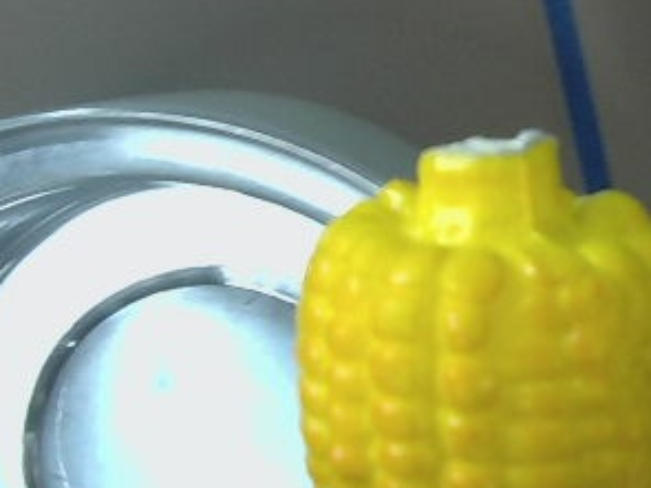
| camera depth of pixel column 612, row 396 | 11.3 centimetres. |
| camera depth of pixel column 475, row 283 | 11.3 centimetres. |
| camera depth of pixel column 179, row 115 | 25.2 centimetres. |
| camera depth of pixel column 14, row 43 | 38.6 centimetres. |
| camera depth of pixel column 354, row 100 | 37.3 centimetres. |
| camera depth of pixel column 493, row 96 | 36.7 centimetres. |
